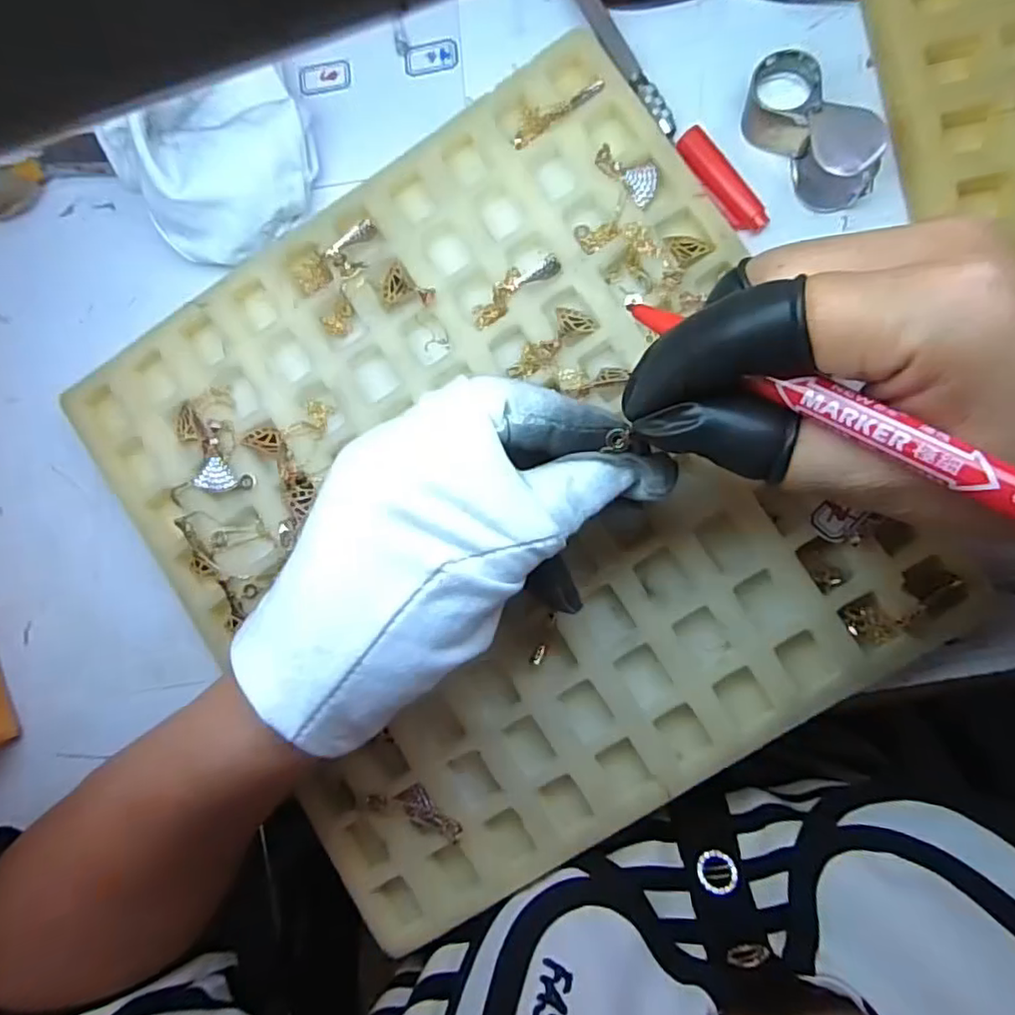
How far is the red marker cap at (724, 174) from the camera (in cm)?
24.1
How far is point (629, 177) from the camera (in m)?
0.231
